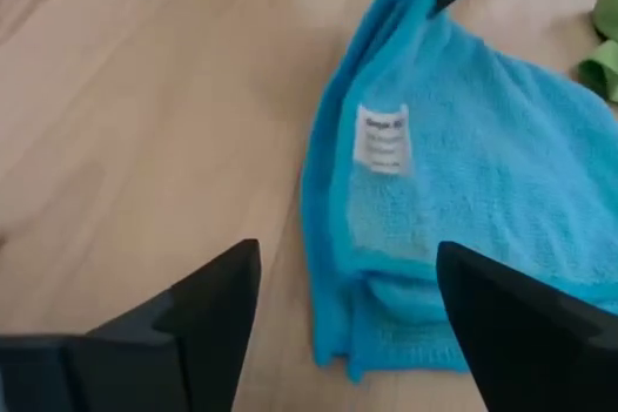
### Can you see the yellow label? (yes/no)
no

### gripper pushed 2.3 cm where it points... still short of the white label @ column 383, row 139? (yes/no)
yes

